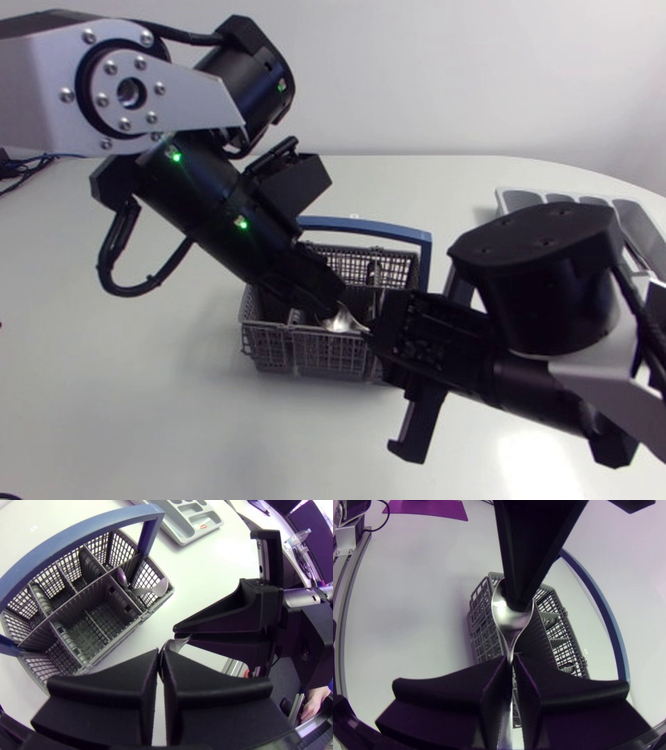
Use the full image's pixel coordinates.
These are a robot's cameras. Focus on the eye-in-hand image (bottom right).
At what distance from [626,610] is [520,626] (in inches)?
27.38

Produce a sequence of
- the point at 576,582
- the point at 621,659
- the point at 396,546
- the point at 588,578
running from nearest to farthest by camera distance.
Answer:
the point at 621,659, the point at 588,578, the point at 396,546, the point at 576,582

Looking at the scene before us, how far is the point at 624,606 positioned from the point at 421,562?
77.3 cm

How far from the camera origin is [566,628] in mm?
278

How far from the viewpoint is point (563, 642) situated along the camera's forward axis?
0.274 metres

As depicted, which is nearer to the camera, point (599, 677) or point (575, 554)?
point (599, 677)

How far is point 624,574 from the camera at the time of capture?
515mm

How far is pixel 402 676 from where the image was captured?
206 millimetres

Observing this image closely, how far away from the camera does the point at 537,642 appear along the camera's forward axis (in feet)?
0.860

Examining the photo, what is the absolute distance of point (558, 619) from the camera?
0.967 ft

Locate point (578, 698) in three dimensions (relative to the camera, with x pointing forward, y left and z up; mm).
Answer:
(36, -21, -21)

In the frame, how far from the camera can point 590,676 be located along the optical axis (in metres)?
0.413

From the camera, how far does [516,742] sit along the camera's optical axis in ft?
0.755

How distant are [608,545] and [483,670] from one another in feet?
2.665

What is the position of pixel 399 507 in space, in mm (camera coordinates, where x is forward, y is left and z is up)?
(371, 389, 423)

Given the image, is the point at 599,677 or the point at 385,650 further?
the point at 599,677

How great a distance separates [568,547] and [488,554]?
545 mm
